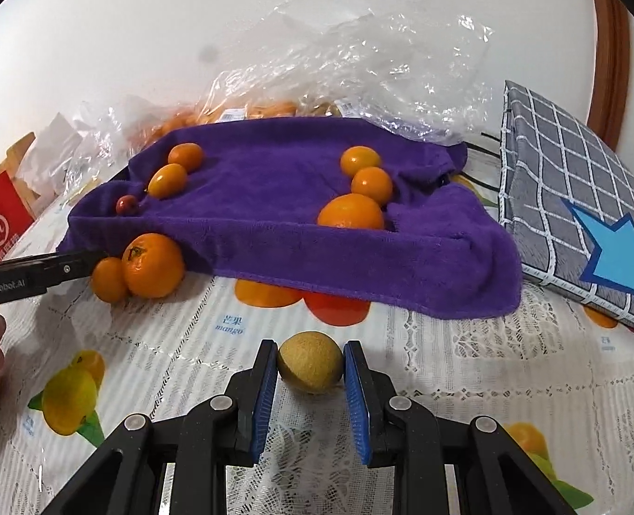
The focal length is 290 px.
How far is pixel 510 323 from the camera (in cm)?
13.7

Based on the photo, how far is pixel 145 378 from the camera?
12.6cm

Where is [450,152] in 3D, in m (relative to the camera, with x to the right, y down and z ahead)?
(0.126, -0.101, 0.239)

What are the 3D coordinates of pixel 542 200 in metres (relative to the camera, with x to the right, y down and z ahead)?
(0.205, -0.055, 0.197)

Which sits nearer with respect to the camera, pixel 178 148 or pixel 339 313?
pixel 339 313

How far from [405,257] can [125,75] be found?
0.685m

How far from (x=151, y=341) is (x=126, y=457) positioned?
11.2 cm

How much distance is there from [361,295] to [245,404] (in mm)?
97

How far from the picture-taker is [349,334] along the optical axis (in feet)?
0.472

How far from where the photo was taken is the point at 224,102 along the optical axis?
39.3cm

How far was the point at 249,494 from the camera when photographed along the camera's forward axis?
0.085 meters

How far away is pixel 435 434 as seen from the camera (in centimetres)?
5.9

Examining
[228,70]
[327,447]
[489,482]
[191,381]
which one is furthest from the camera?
[228,70]

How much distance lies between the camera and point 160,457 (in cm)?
5.7

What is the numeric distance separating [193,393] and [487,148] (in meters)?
0.395

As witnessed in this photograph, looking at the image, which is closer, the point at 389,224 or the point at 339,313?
the point at 339,313

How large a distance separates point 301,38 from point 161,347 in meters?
0.443

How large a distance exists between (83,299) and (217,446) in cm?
19.7

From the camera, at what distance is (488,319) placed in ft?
0.464

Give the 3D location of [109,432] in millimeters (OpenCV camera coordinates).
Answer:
(-110, 90, 100)

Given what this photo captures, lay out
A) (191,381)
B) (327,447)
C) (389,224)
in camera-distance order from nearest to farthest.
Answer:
(327,447), (191,381), (389,224)

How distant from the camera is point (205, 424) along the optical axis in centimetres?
6.2

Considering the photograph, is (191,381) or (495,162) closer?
(191,381)
